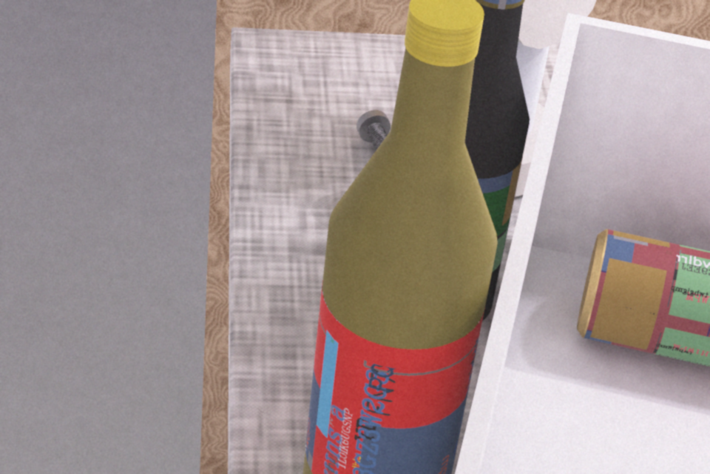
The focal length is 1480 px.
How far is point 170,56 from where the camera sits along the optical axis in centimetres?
245.1

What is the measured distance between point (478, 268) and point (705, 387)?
0.28 metres

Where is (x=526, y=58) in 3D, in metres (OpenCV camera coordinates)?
(0.109, -0.113, 0.939)

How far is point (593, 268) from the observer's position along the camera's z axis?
33.43 inches

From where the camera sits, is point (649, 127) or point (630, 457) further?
point (649, 127)

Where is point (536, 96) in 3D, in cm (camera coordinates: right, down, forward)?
(12.0, -9.2, 97.3)

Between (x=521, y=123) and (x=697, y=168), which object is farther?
(x=697, y=168)

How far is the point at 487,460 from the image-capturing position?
0.81 metres

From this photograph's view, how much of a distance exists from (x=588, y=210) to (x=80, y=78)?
1.59m

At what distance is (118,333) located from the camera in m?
1.94

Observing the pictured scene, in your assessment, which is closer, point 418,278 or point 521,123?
point 418,278

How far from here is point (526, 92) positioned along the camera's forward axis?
958 millimetres

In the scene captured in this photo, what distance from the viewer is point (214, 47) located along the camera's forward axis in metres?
2.49

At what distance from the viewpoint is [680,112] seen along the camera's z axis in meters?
0.86

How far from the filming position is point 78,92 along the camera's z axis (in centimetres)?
234.8

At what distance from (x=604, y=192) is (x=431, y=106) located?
33.8 cm

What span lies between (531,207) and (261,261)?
0.841 feet

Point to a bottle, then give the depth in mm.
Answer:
(406,272), 629 mm
